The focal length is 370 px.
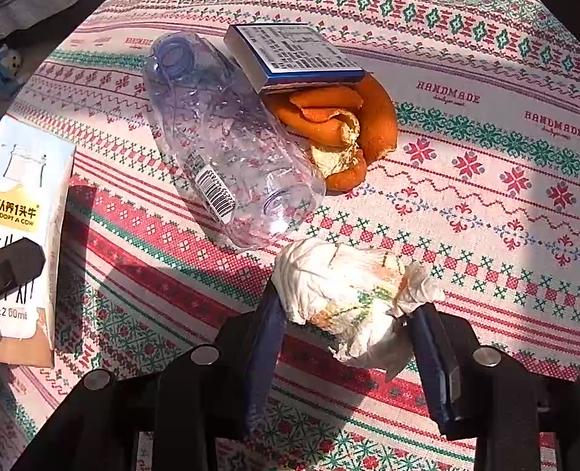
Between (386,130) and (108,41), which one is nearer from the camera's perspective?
(386,130)

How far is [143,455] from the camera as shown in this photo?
0.559 ft

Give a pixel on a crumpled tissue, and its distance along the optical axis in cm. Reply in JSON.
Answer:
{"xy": [349, 294], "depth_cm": 10.2}

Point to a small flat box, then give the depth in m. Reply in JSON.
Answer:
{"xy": [292, 53], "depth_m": 0.187}

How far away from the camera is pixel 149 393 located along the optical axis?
7.8 centimetres

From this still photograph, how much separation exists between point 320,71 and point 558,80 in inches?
6.43

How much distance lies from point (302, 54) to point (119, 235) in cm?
16.0

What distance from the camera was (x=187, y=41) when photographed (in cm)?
22.1

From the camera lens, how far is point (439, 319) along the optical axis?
90mm

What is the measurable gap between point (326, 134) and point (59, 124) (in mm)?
264

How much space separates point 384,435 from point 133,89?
0.985ft

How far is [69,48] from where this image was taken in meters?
0.351

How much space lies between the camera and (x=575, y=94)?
17.4 cm

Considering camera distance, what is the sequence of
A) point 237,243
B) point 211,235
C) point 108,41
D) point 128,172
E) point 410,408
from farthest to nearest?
point 108,41 > point 128,172 > point 211,235 > point 237,243 > point 410,408

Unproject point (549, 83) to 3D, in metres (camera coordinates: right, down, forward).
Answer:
(0.167, -0.097, 0.182)

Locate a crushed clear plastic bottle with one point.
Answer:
[229, 140]

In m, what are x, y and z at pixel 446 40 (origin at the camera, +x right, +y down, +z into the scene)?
(0.107, -0.137, 0.217)

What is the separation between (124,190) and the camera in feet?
0.782

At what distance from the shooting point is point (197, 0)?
30.4cm

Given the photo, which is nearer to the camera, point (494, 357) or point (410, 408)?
point (494, 357)
